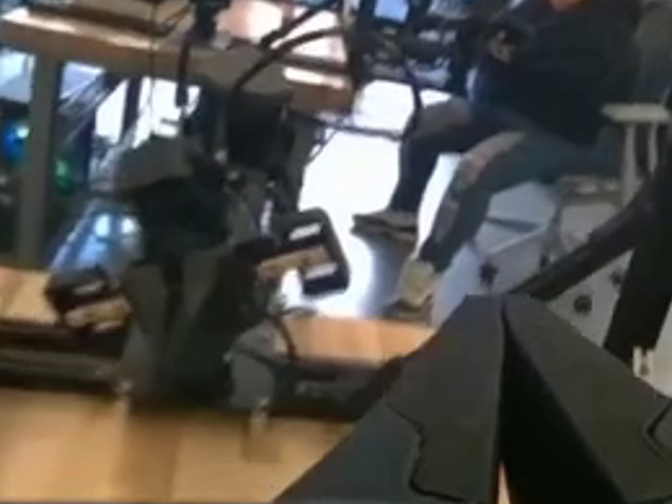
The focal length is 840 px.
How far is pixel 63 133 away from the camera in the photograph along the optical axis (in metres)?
2.238

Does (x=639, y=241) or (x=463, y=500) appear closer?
(x=463, y=500)

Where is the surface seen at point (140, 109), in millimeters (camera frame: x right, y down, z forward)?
(-691, -516, 3075)

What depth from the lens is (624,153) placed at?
107.63 inches

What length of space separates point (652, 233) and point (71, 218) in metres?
2.195

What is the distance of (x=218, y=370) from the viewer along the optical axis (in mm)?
716

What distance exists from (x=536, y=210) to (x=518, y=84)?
576 mm

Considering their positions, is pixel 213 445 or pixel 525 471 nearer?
pixel 525 471

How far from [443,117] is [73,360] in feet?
7.528

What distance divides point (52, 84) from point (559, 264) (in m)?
1.620

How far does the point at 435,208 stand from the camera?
3.036 meters

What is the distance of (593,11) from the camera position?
257.6 centimetres

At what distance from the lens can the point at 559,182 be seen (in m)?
2.891

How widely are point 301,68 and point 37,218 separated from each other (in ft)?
2.597

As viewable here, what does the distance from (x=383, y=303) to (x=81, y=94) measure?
1161 mm

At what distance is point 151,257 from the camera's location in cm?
52.5

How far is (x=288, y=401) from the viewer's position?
725 millimetres

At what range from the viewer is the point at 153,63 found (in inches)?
73.44

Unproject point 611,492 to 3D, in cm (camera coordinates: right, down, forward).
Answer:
(2.1, 1.8, 6.3)

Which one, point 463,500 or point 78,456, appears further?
point 78,456

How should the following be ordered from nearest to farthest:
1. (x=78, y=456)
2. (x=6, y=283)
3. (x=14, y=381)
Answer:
(x=78, y=456) < (x=14, y=381) < (x=6, y=283)

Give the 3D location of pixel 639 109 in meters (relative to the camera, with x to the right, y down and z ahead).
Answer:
(1.007, -0.470, 2.654)

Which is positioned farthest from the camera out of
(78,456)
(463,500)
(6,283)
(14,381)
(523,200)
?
(523,200)
